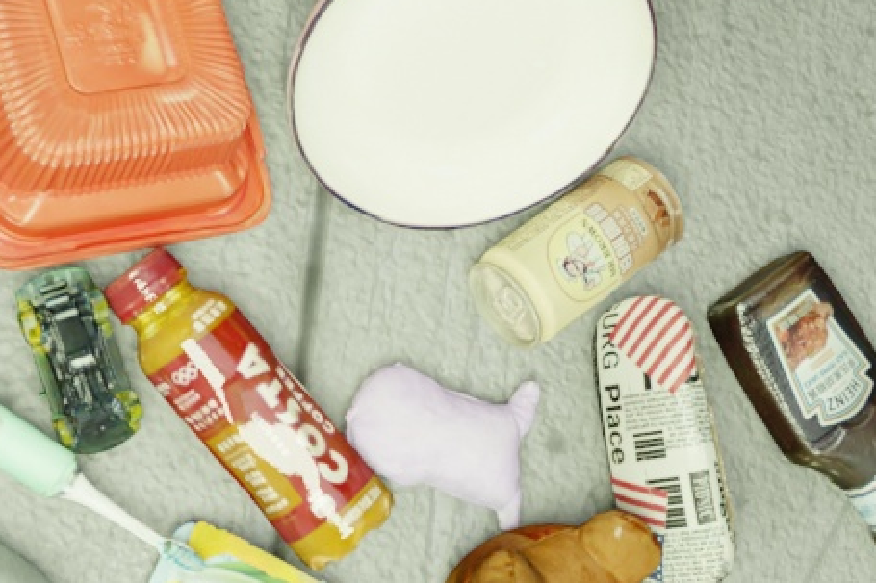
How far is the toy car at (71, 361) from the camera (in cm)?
85.5
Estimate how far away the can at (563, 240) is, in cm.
95.8
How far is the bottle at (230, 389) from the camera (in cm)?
87.6
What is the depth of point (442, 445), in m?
0.91
